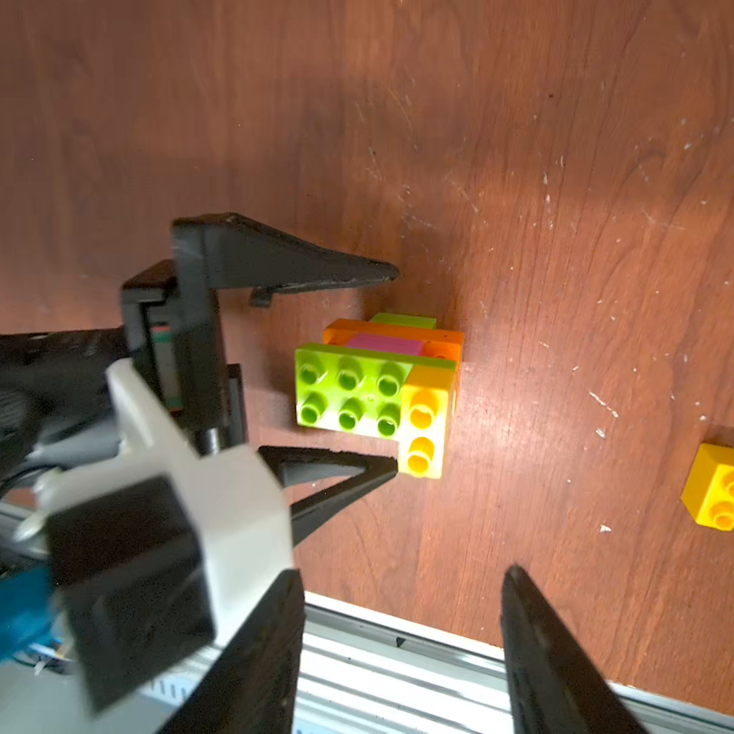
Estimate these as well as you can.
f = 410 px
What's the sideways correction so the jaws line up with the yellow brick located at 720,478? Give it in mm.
145 mm right
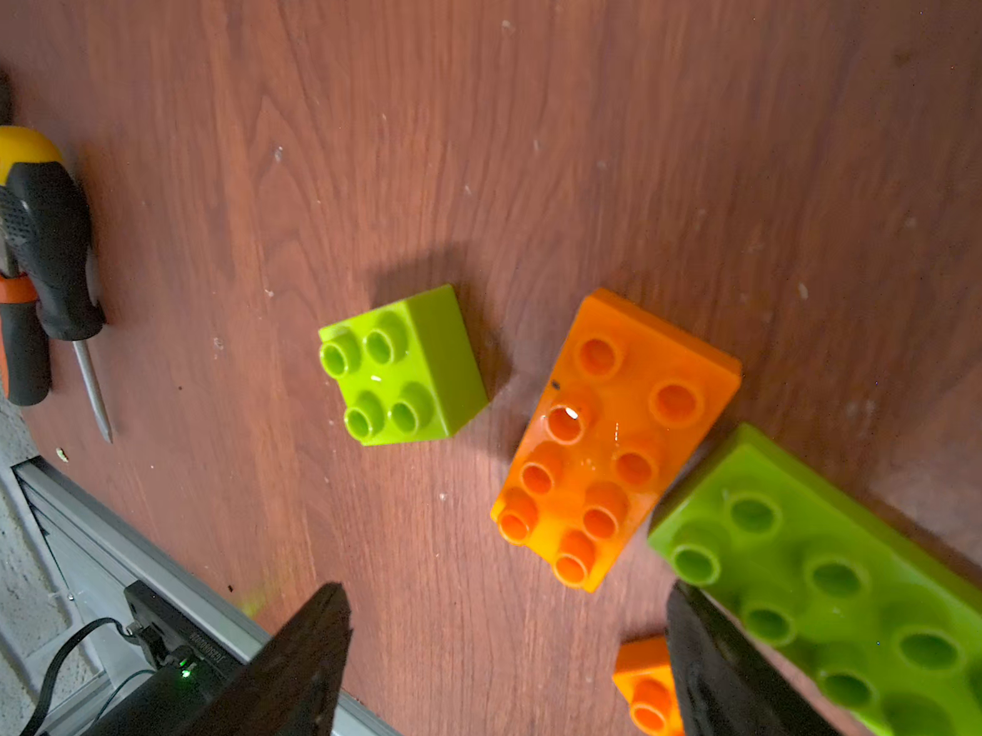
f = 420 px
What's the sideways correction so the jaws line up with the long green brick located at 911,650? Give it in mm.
68 mm right
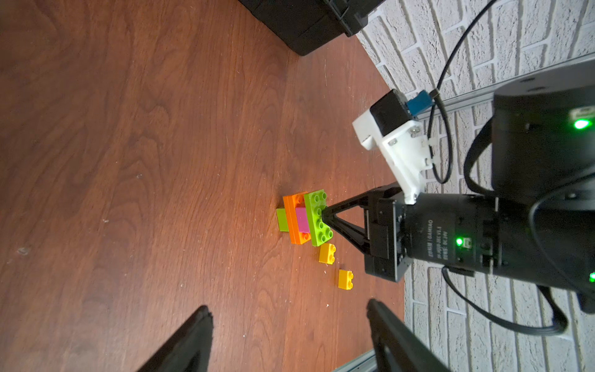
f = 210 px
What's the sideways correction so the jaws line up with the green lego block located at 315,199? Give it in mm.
28 mm right
